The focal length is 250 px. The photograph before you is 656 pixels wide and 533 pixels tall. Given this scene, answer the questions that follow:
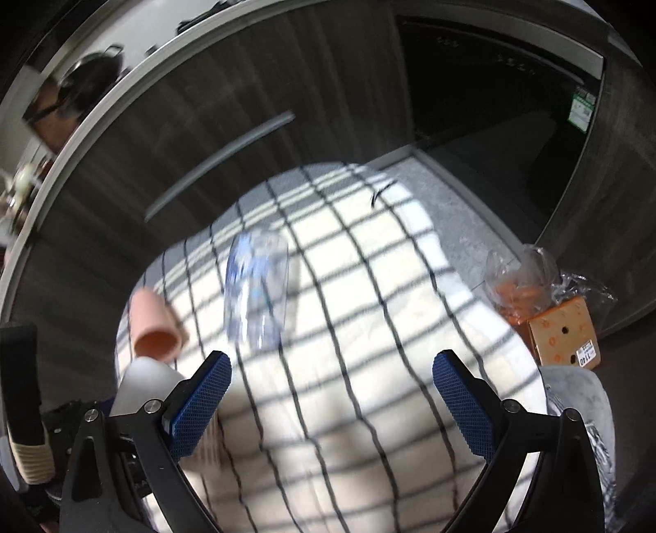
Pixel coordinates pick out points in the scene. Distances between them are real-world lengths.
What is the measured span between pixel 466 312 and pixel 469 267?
598mm

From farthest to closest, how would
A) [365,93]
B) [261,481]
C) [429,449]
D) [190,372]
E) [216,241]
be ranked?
[365,93]
[216,241]
[190,372]
[261,481]
[429,449]

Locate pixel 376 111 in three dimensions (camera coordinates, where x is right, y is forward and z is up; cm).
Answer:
(15.6, 73.2, 59.7)

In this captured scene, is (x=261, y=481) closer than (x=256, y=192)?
Yes

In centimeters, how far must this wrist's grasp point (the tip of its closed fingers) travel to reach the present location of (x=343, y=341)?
12.6

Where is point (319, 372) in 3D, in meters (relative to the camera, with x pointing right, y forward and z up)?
(-0.013, 0.246, -0.093)

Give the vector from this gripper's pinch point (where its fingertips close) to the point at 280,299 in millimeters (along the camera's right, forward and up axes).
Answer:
(-54, 125, 18)

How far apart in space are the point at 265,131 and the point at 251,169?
0.14m

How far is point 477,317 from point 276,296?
0.20m

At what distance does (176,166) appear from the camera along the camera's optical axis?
60.0 cm

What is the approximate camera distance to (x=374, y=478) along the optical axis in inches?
7.16

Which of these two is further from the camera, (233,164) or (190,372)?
(233,164)

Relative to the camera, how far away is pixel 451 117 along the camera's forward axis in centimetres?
57.7

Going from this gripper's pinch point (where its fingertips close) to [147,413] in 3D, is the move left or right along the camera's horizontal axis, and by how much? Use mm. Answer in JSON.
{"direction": "left", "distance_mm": 63}

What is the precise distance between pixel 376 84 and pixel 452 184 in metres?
0.46

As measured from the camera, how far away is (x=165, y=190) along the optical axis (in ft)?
2.10

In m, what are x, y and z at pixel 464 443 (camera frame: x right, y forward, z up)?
(0.121, 0.172, -0.148)

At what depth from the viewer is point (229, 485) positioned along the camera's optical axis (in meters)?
0.21

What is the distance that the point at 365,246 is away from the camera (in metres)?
0.29

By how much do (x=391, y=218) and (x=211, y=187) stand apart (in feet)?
2.21

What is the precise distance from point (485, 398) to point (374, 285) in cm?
20.3

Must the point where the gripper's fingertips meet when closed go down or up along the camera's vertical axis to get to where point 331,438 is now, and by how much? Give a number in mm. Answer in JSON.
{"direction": "down", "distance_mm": 116}

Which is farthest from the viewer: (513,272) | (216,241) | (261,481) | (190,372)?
(513,272)

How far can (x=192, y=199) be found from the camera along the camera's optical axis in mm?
717

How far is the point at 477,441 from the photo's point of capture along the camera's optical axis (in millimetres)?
62

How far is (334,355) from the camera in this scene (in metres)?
0.25

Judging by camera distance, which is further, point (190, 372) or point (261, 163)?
point (261, 163)
